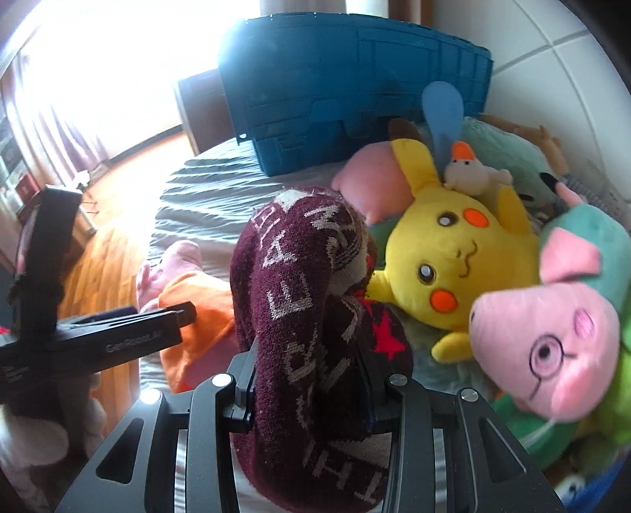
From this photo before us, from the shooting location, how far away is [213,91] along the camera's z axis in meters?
1.238

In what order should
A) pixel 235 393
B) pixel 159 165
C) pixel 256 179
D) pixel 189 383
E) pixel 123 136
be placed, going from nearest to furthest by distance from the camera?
pixel 235 393 → pixel 189 383 → pixel 256 179 → pixel 159 165 → pixel 123 136

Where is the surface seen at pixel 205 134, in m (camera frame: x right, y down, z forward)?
(-0.767, -0.992, 1.468)

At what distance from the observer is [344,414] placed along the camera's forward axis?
77 mm

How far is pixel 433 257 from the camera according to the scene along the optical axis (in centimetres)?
18.8

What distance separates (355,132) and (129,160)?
4.050 m

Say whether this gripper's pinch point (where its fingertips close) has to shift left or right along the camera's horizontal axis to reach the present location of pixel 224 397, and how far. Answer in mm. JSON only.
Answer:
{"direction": "left", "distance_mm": 30}

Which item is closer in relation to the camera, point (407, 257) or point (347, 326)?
point (347, 326)

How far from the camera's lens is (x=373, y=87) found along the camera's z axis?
30.5 cm

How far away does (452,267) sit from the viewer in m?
0.175

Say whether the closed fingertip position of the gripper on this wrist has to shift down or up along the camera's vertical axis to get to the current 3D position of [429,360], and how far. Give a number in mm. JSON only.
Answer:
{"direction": "down", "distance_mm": 62}

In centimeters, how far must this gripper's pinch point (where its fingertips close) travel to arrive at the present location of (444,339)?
13.8

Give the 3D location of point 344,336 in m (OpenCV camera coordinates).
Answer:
(0.013, 0.025, 0.090)

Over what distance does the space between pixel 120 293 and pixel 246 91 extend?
5.185ft

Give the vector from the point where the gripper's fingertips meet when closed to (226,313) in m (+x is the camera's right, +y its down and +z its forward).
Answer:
(-0.070, 0.000, 0.063)

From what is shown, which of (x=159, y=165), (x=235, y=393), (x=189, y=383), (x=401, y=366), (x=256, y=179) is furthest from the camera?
(x=159, y=165)

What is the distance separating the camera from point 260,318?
0.263ft

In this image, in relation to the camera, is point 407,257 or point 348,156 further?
point 348,156

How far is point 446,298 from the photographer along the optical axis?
18.5 centimetres

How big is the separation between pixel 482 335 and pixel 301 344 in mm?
115

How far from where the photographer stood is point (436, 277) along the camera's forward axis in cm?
18.7

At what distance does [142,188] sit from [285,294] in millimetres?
2834

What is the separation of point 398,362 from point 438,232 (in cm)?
13.4

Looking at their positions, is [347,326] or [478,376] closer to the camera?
[347,326]

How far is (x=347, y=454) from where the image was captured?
0.232ft

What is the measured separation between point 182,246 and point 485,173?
0.361m

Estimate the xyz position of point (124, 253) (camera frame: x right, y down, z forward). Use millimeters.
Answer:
(-1420, -121, 1468)
